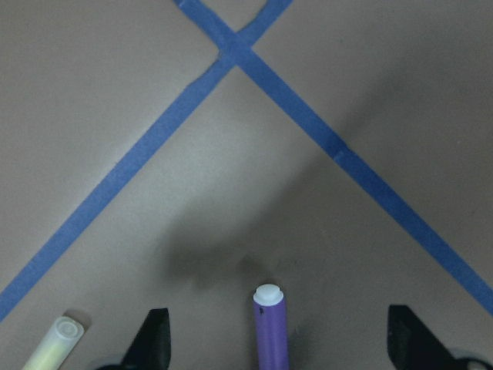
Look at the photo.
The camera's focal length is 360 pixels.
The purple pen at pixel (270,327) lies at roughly 17.7 centimetres from the camera.
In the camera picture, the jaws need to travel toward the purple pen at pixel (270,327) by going down.
